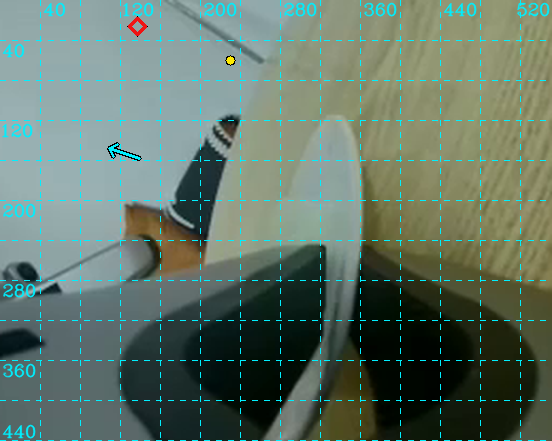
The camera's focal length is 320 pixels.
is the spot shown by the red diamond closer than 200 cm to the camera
yes
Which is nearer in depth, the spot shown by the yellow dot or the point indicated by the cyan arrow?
spot shown by the yellow dot
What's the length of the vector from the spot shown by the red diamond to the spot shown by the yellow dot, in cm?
29.1
